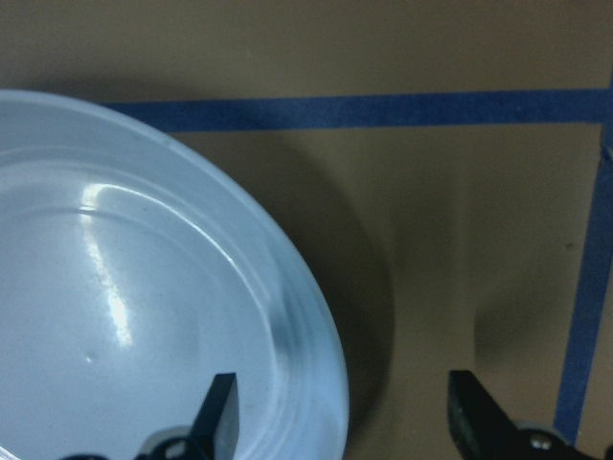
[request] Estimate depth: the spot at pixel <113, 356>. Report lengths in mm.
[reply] 171mm
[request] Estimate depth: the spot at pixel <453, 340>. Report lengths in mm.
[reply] 162mm
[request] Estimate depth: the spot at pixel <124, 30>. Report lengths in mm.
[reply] 139mm
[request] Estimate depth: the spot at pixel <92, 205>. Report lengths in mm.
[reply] 152mm
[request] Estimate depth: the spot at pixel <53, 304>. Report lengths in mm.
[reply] 166mm
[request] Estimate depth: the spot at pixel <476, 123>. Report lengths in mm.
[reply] 139mm
